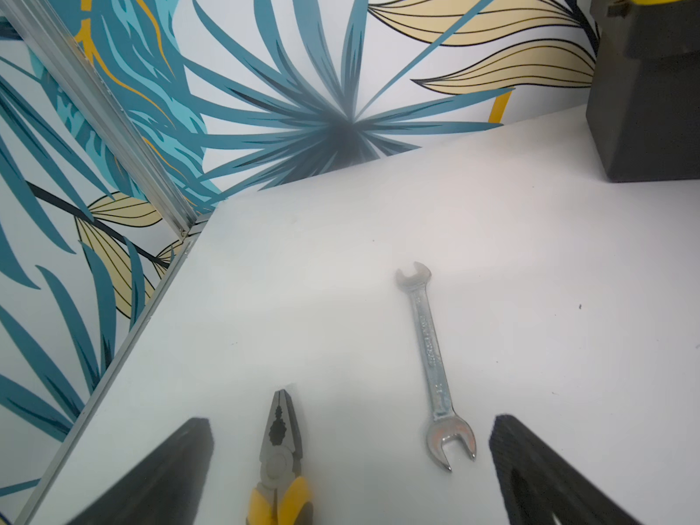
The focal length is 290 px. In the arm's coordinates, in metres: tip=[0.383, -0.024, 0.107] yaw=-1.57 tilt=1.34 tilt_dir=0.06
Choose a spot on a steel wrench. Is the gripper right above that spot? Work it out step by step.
Steel wrench: at (429, 359)
Spot straight below the gripper: (391, 506)
Offset right in the image ≈ 0.035 m
Offset up in the image ≈ 0.074 m
Image right, in the arm's axes = (cos(yaw), sin(yaw)) = (cos(-1.57), sin(-1.57)) = (0.001, -1.000)
Image up, in the arm's axes = (-sin(yaw), cos(yaw)) = (1.000, 0.001)
Move = offset right × image right + offset up × image up = 0.035 × (0.001, -1.000) + 0.074 × (1.000, 0.001) = (0.074, -0.035) m
Goal = tip + move = (0.383, -0.024) + (0.074, -0.035) = (0.457, -0.059) m
Length of the move = √(0.074² + (-0.035)²) = 0.082 m
Lined up (within 0.02 m)? 0.082 ≥ 0.02, so no
